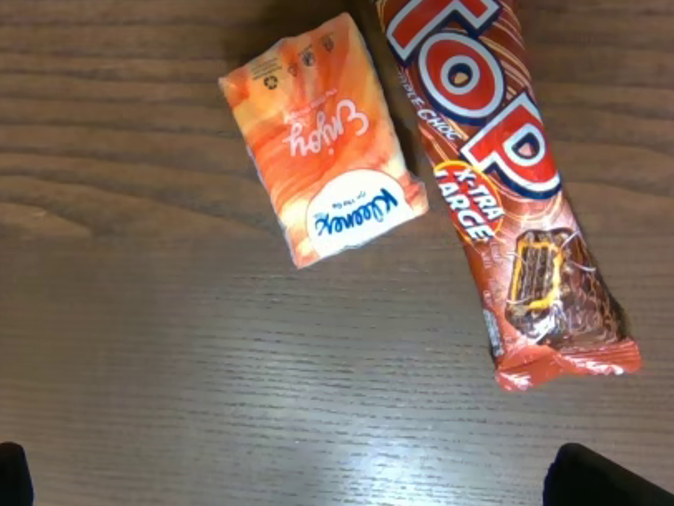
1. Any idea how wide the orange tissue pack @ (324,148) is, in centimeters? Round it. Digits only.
5
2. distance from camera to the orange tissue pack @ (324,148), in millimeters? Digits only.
183
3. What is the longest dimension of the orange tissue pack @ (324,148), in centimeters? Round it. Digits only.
7
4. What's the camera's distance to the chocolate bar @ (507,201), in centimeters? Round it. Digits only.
19
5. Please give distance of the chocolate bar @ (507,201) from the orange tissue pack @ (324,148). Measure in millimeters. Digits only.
67
